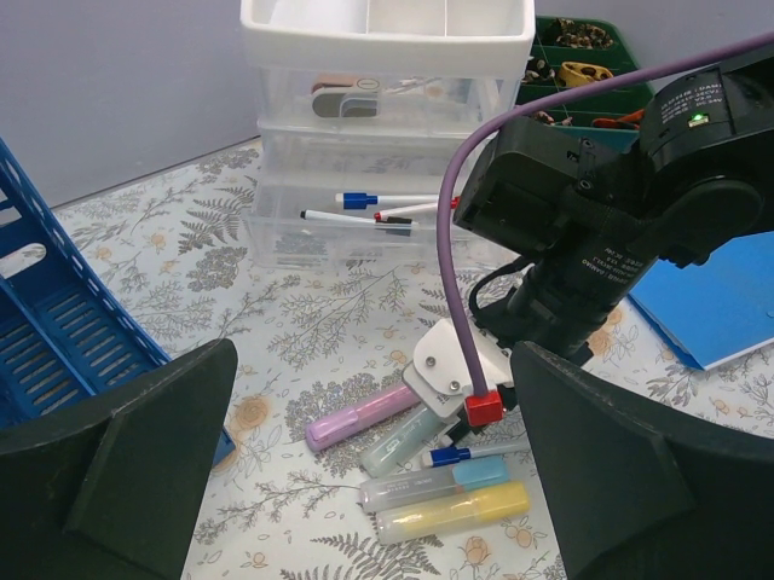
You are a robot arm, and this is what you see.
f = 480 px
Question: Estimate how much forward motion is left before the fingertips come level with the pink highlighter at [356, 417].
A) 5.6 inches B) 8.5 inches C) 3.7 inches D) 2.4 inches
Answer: C

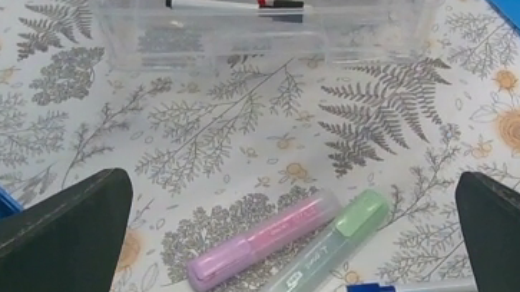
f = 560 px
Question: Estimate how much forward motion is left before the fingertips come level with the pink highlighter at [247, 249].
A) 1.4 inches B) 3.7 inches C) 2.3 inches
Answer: B

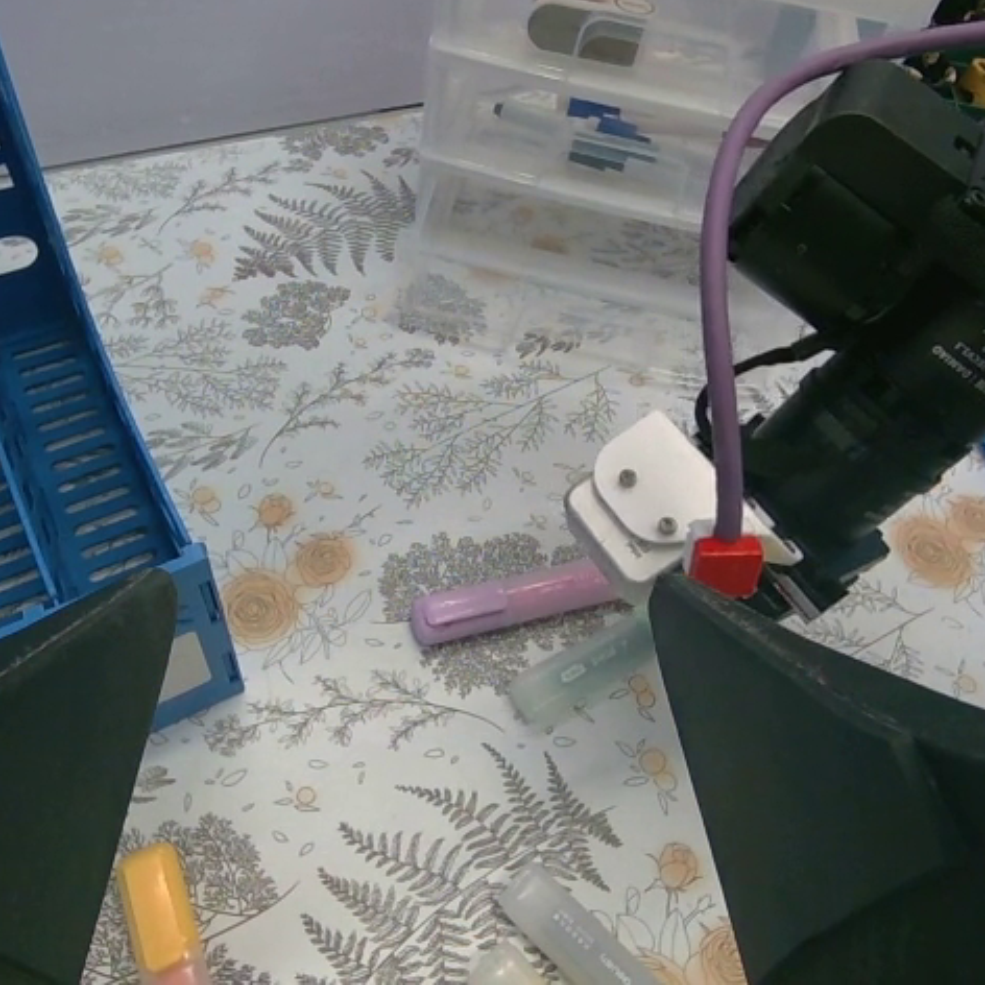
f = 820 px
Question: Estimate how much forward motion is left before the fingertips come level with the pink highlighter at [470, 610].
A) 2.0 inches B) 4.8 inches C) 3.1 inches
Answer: B

